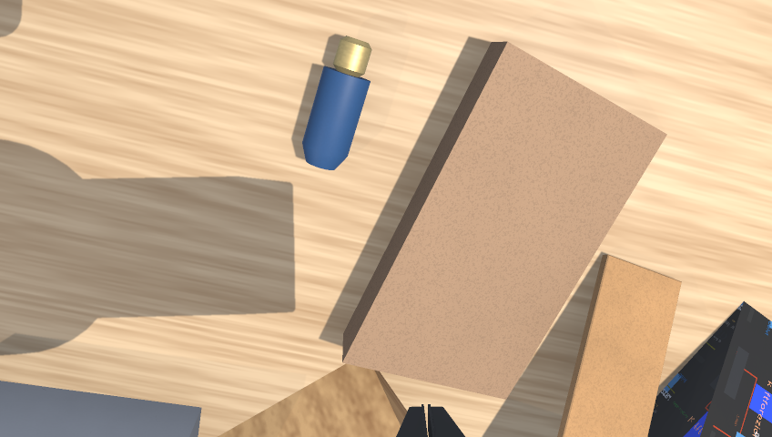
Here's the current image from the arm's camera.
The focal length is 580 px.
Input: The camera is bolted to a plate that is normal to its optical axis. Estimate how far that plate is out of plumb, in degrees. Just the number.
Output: 73
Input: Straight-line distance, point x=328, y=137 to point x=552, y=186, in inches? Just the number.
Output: 3.9
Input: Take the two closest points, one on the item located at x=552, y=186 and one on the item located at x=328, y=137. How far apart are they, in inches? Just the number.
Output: 1.4
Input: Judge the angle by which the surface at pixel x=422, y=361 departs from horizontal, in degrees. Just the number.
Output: 17
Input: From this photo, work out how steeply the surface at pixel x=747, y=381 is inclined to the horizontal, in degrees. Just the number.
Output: 30
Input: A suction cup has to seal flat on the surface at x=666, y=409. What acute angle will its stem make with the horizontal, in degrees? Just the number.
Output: 0
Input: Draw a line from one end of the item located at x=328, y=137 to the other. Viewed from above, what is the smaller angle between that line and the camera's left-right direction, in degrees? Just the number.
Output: 72
